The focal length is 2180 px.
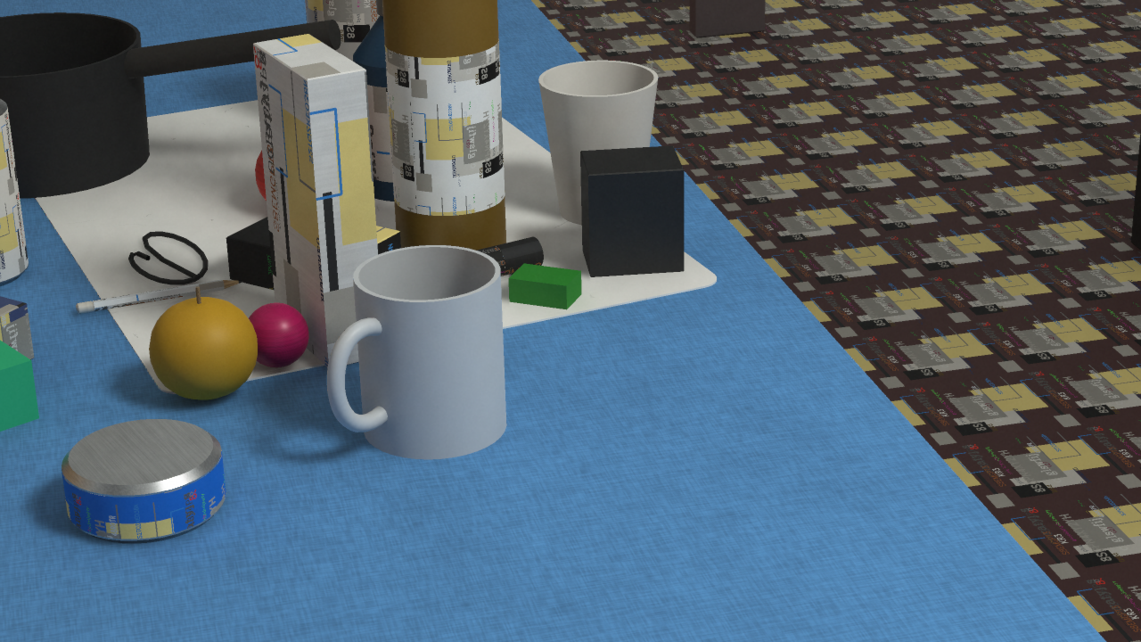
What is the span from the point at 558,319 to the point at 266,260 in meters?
0.203

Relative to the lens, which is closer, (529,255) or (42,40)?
(529,255)

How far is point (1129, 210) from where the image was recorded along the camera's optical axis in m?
3.801

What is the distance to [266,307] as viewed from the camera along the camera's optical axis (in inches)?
52.35

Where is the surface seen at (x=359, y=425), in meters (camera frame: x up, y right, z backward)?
(-0.058, -0.117, -1.211)

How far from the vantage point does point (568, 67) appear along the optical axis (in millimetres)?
1562

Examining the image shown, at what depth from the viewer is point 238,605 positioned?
1090 mm

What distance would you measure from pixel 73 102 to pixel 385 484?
544 mm

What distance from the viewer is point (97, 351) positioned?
137.3cm

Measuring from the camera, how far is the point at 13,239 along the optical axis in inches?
57.84

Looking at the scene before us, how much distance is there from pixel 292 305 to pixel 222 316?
0.097m

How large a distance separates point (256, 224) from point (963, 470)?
166.4cm

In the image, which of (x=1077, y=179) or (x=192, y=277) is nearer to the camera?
(x=192, y=277)

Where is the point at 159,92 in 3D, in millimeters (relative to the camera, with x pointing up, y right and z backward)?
(195, -351, -1857)

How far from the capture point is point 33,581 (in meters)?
1.116

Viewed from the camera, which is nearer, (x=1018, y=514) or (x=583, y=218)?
(x=583, y=218)

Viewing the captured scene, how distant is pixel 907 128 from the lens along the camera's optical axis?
4.224 m
